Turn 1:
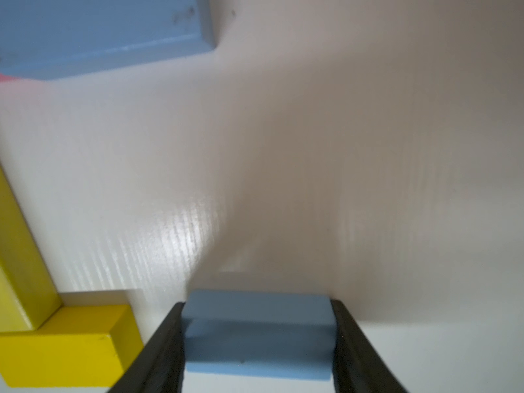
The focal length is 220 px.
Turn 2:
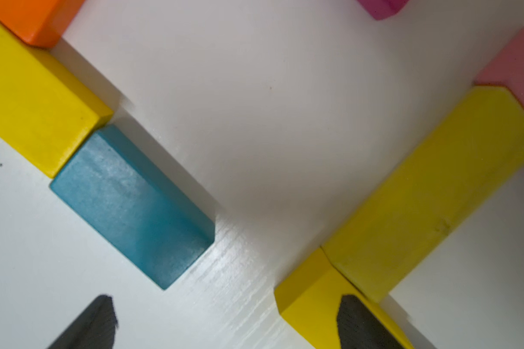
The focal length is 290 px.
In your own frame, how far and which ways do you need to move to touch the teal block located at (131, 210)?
left by 3.3 cm, then up by 2.2 cm, then forward by 2.5 cm

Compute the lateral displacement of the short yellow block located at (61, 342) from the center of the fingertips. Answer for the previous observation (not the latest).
left by 8.2 cm

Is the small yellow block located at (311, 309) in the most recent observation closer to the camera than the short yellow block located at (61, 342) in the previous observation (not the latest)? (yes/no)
no

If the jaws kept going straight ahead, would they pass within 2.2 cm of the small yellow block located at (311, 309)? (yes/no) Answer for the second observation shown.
no

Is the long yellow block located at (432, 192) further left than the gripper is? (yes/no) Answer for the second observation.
no

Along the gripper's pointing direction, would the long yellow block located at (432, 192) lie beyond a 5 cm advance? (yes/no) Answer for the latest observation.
no

